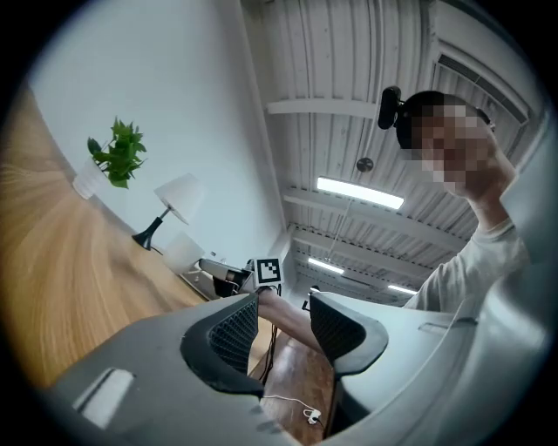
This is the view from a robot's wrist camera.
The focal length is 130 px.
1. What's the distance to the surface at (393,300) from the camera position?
3.71 m
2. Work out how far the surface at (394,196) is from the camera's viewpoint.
1.26 m
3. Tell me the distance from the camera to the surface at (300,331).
0.24 m
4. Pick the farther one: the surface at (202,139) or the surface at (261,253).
the surface at (261,253)
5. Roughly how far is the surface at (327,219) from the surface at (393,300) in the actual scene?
4.53 m
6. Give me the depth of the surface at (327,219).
2.94 m
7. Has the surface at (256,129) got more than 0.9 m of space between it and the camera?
yes
